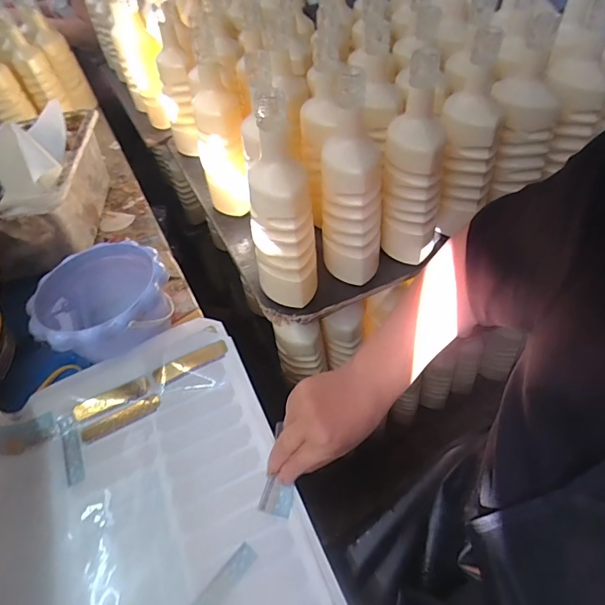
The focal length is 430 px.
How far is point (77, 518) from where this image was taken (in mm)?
449

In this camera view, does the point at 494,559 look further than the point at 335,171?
No

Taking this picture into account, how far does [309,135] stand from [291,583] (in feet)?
1.661

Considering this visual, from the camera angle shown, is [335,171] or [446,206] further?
[446,206]

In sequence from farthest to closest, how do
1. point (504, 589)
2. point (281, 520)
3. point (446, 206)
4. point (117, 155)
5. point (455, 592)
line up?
point (117, 155) → point (446, 206) → point (281, 520) → point (455, 592) → point (504, 589)

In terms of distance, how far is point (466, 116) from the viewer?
0.519m

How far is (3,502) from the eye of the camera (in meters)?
0.440

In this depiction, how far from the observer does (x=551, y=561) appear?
0.743 ft

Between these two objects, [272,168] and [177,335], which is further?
[177,335]

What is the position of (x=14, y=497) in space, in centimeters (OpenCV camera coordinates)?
(-30.1, 20.4, 45.2)

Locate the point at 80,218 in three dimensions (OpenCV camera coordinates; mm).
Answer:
(-355, -133, 690)

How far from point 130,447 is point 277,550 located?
0.675 ft

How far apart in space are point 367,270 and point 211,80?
331mm

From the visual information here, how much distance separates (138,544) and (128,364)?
0.197 metres

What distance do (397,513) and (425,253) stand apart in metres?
0.320

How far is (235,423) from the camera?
1.596ft

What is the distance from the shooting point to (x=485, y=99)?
499 mm

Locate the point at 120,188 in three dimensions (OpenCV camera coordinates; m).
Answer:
(-0.362, -0.228, 0.859)

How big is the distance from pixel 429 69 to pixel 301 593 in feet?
1.707

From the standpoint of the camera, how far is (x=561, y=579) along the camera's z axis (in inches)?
8.67

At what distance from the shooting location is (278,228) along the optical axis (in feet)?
1.542

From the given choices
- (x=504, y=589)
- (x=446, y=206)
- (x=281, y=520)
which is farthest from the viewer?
(x=446, y=206)

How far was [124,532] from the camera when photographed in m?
0.420
